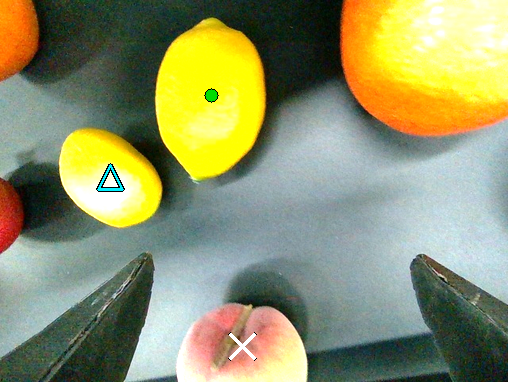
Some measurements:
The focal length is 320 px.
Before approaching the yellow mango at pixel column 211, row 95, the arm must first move 31 millimetres left and 32 millimetres up.
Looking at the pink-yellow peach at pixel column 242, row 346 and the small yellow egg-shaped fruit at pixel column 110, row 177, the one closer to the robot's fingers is the pink-yellow peach.
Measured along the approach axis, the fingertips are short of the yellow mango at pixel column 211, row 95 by 91 millimetres.
